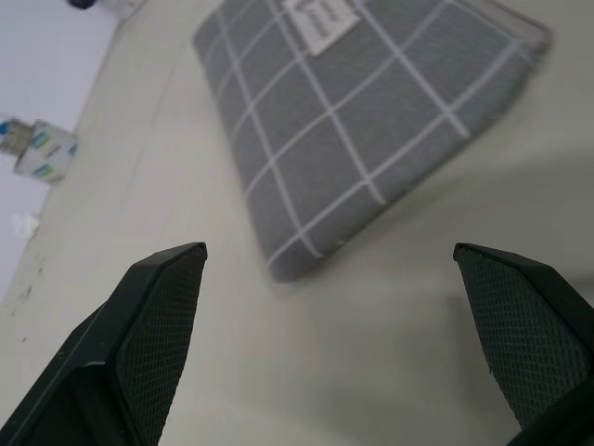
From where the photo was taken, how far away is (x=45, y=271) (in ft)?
1.546

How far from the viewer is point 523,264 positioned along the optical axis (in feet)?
0.252

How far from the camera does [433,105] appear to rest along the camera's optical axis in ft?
0.415

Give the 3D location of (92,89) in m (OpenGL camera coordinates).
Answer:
(-0.360, 0.239, -0.641)

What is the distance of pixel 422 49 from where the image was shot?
0.447 ft

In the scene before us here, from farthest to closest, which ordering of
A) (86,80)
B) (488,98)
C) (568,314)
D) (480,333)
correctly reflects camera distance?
(86,80), (488,98), (480,333), (568,314)

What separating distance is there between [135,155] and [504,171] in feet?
1.129

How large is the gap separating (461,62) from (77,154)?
1.950ft

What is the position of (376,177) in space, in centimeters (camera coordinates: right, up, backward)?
(2.9, 1.7, -13.2)

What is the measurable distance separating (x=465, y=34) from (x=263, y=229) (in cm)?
10.9

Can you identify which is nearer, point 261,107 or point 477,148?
point 477,148

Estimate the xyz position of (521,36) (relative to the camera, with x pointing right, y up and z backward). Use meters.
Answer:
(0.070, 0.059, -0.113)

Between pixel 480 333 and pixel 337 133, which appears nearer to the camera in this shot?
pixel 480 333

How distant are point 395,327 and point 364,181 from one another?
2.07 inches

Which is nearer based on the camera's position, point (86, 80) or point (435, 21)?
point (435, 21)

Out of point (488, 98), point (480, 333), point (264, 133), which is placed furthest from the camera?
point (264, 133)

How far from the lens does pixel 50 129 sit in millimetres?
552

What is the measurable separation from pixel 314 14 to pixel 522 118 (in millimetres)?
116

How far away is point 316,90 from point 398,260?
87 millimetres

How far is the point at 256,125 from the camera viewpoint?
0.614 feet

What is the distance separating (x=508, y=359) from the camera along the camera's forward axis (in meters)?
0.078

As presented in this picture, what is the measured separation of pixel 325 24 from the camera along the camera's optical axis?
17.2cm

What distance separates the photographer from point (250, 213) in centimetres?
17.8
